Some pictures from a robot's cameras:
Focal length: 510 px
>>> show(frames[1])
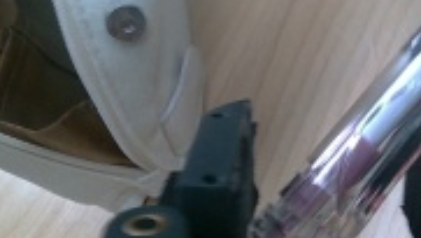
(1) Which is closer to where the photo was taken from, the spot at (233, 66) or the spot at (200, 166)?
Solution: spot at (200, 166)
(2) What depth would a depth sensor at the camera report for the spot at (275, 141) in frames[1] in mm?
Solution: 187
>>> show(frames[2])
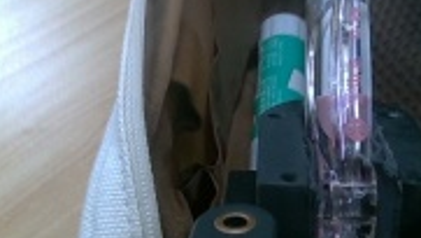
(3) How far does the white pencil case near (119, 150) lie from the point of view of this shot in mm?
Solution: 88
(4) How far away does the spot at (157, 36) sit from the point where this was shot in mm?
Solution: 127
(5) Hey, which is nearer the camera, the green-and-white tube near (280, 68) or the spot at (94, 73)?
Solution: green-and-white tube near (280, 68)
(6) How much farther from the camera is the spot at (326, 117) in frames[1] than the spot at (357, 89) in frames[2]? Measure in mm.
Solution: 85
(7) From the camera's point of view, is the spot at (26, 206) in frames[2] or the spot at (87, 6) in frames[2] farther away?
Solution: spot at (87, 6) in frames[2]
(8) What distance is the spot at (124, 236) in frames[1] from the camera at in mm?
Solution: 73
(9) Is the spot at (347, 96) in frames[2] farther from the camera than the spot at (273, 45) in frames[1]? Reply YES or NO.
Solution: NO
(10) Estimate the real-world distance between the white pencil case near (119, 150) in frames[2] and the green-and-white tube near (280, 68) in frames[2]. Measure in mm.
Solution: 141
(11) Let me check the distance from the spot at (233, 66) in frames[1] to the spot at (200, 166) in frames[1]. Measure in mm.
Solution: 144
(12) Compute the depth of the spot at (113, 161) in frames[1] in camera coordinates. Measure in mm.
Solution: 174
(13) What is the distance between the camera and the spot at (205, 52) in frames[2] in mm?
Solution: 156
